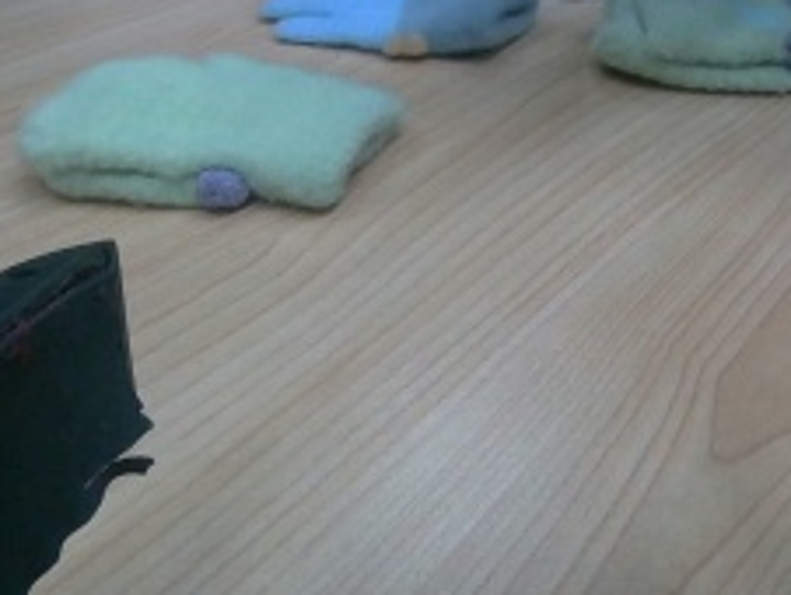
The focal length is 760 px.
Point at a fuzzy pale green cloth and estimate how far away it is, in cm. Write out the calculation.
Location: (162, 117)
Endpoints: (22, 127), (393, 135)
Apparent size = sqrt((393 - 22)**2 + (135 - 127)**2) = 371 px
Actual size ~ 11.6 cm
Distance = focal length * actual size / apparent size = 760 * 11.6 / 371 = 23.8 cm
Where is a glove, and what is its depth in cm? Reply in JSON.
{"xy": [404, 12], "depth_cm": 33.0}
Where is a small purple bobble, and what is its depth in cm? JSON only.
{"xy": [222, 190], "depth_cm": 22.6}
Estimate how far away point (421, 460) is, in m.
0.16
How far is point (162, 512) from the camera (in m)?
0.15
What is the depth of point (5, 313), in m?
0.07
